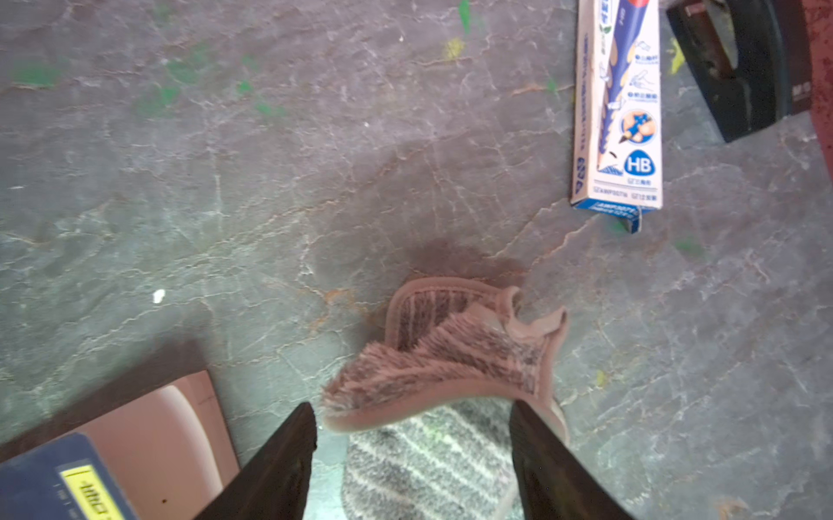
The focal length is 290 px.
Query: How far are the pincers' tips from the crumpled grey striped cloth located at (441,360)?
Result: 3.6 centimetres
